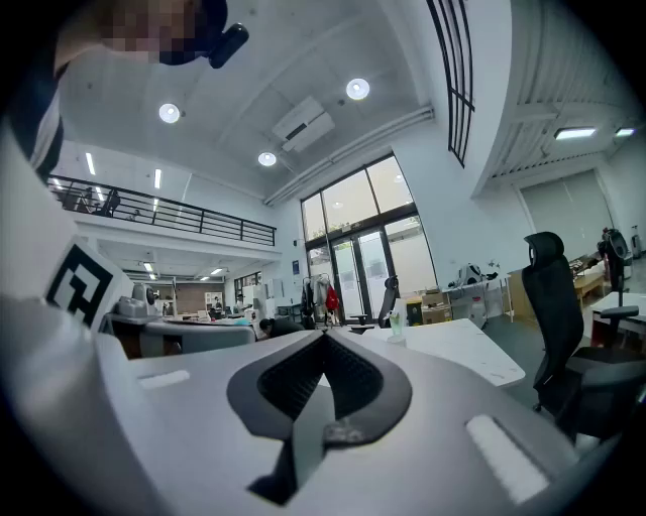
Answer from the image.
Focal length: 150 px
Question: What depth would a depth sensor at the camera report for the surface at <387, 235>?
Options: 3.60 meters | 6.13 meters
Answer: 3.60 meters

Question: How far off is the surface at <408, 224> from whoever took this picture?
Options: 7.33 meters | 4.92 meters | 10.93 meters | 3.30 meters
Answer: 3.30 meters

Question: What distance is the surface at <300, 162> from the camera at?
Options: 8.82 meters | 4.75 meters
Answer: 4.75 meters

